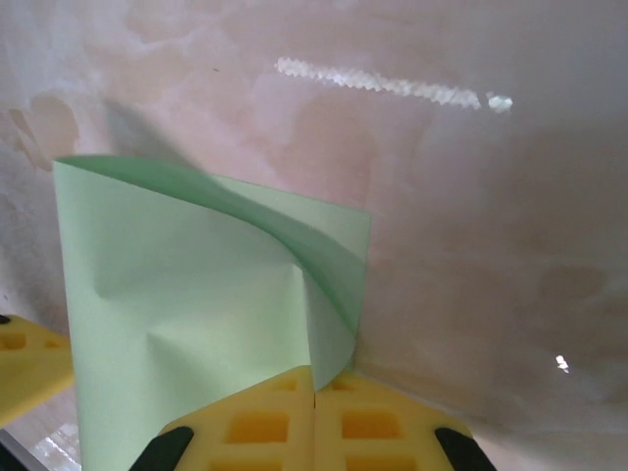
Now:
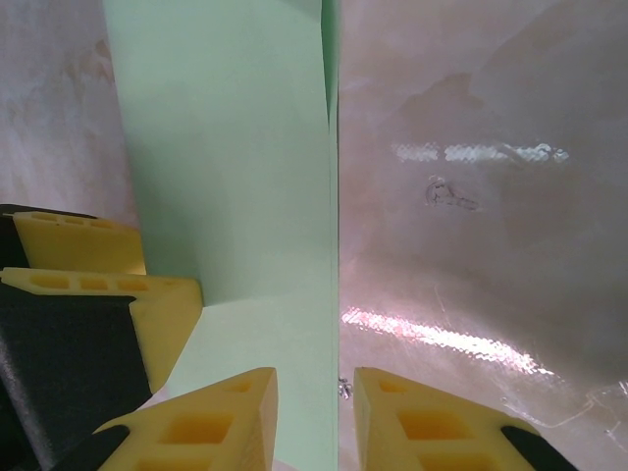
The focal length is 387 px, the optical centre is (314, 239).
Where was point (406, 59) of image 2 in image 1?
[439, 376]
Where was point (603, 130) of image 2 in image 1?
out of view
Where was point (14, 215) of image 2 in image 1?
out of view
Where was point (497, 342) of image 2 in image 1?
out of view
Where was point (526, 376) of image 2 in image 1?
out of view
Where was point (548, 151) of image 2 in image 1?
out of view
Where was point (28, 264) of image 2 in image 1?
out of view
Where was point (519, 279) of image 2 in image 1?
out of view
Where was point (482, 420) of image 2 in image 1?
on the gripper
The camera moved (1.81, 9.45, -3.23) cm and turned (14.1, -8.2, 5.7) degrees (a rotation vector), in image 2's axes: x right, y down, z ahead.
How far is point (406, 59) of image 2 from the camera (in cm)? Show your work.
Same point in image 1: (439, 376)
Lens distortion: small
Corrected for the turn = (439, 376) rotated by (-14.1, 8.2, -5.7) degrees = (547, 491)
Shift in y = 491 - 59 = 432 px
Pixels from centre = 491 - 239 = 252 px
Depth = (focal length * move down - pixels from centre * move ahead) / shift = (387 * 9.45 - 252 * (-3.23)) / 432 = (3657.15 - (-813.96)) / 432 = 4471.11 / 432 = 10.3 cm
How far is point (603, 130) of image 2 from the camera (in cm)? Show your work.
Same point in image 1: out of view, so can't triangulate
Depth: about 8.2 cm
